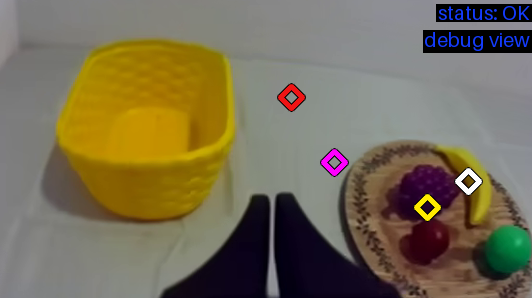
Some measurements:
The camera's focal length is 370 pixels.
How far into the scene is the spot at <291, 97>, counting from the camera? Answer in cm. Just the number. 65.2
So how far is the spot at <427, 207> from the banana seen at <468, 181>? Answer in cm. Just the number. 13.8
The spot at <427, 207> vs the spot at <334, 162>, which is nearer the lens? spot at <427, 207>
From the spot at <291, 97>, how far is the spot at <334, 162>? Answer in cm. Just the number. 16.1
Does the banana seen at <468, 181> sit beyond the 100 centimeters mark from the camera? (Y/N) N.
